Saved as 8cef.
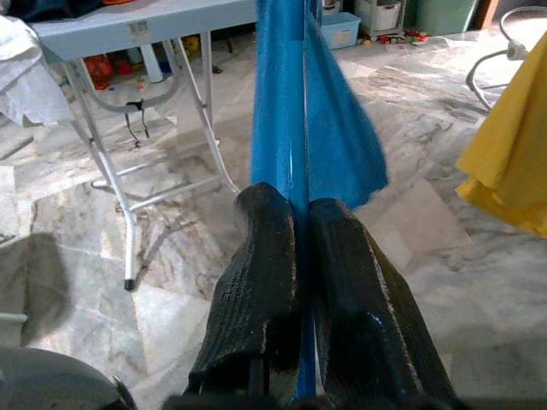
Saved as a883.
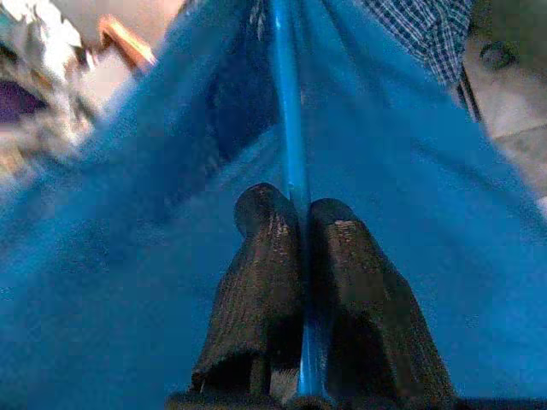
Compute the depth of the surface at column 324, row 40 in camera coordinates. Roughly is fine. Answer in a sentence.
Relative to the camera, the surface at column 324, row 40 sits at a depth of 146 millimetres.

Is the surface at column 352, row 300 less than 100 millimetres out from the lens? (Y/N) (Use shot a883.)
Y

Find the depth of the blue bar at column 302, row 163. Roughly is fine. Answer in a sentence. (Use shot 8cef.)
The camera's distance to the blue bar at column 302, row 163 comes out to 104 millimetres.

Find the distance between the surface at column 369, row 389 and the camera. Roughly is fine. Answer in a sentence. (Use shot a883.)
The distance from the camera to the surface at column 369, row 389 is 57 millimetres.

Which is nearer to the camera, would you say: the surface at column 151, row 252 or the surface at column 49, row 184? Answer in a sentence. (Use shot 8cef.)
Comparing how far the surface at column 151, row 252 and the surface at column 49, row 184 are from the camera, the nearer is the surface at column 151, row 252.

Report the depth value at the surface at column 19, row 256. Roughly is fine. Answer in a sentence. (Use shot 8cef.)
The scene depth at the surface at column 19, row 256 is 1154 millimetres.

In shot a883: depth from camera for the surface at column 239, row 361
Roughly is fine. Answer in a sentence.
The surface at column 239, row 361 appears at a camera distance of 55 millimetres.

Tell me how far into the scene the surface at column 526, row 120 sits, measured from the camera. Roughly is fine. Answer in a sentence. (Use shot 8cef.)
From where the picture was taken, the surface at column 526, row 120 is about 689 millimetres away.

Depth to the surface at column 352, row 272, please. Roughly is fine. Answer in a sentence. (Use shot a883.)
Judging by eye, the surface at column 352, row 272 is 65 millimetres from the camera.

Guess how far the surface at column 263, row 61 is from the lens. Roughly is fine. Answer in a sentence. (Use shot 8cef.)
From where the picture was taken, the surface at column 263, row 61 is about 142 millimetres away.

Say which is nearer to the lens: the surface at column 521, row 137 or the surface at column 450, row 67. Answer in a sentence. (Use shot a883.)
In the comparison between the surface at column 521, row 137 and the surface at column 450, row 67, the closer to the camera is the surface at column 450, row 67.

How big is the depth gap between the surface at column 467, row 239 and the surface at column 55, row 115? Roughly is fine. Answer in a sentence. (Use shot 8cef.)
The depth gap between the surface at column 55, row 115 and the farther surface at column 467, row 239 is 508 millimetres.

